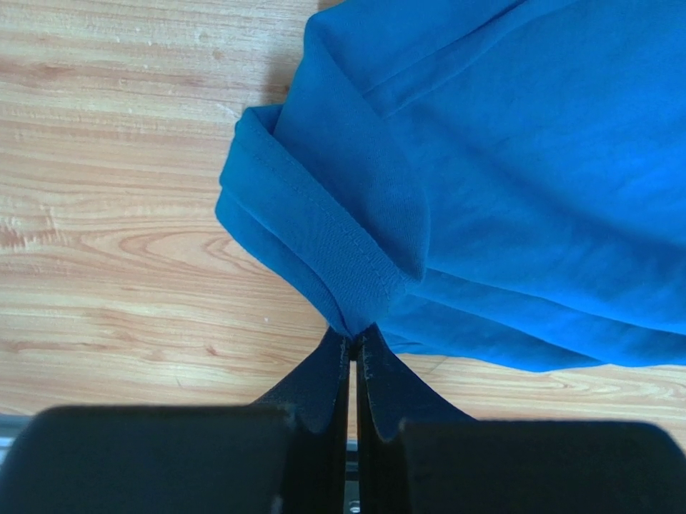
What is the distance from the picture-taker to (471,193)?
19.5 centimetres

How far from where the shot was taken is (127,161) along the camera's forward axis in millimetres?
206

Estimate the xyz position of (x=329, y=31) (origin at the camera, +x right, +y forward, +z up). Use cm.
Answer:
(-0.4, 16.1, 7.8)

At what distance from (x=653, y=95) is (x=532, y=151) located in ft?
0.160

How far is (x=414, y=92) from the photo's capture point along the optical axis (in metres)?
0.177

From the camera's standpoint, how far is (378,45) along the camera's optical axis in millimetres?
165

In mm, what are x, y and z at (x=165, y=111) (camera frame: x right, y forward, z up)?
(-72, 191, 60)

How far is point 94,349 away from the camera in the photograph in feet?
0.940

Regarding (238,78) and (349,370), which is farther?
(238,78)

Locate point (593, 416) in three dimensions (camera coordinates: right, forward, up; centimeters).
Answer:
(17.2, 31.1, -11.0)

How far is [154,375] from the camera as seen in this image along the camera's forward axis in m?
0.301

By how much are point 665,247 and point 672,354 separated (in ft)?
0.192

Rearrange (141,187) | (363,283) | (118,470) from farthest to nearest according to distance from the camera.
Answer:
(141,187) > (363,283) > (118,470)

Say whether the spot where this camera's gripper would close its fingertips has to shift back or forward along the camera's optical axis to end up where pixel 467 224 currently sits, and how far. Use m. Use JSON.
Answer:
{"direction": "forward", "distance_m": 0.050}

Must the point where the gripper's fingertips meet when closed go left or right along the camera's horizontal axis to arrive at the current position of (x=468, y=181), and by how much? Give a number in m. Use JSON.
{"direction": "right", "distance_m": 0.049}

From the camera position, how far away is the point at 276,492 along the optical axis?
0.101 ft

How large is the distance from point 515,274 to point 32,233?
0.767ft

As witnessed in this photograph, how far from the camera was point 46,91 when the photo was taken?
188 millimetres

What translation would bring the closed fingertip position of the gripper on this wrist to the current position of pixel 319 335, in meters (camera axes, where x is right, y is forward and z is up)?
(-0.018, 0.122, -0.026)

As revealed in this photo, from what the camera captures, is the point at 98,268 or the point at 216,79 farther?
the point at 98,268

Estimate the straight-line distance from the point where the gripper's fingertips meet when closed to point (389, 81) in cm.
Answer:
9.1

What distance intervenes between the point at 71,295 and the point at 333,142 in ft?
0.623

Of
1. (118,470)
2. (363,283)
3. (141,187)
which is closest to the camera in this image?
(118,470)

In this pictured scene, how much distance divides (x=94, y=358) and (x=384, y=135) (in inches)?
9.51

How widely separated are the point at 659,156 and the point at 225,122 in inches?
7.20

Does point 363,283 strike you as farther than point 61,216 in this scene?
No

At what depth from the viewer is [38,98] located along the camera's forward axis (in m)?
0.191
